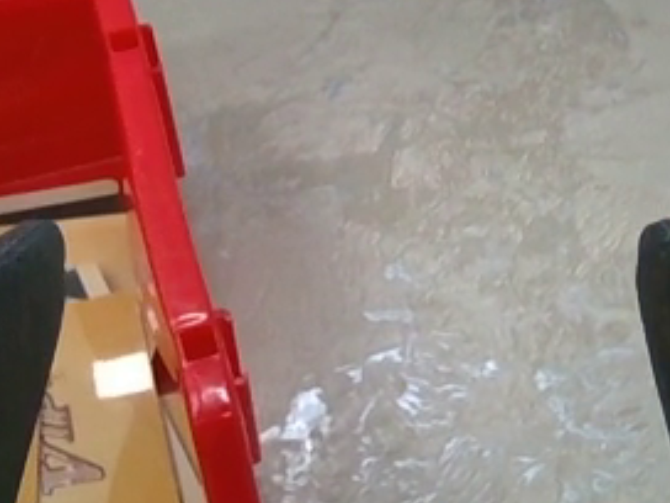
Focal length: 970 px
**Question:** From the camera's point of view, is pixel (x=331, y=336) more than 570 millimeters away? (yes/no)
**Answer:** No

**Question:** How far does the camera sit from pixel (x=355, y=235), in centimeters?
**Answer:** 30.4 centimeters, roughly.

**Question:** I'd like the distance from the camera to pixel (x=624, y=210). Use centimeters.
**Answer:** I'd estimate 30.7 centimeters.

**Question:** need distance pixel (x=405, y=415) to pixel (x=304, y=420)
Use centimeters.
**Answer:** About 2.8 centimeters apart.

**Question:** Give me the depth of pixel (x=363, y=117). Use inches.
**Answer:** That's 12.9 inches.

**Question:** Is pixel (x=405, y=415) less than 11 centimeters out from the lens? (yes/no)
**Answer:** No

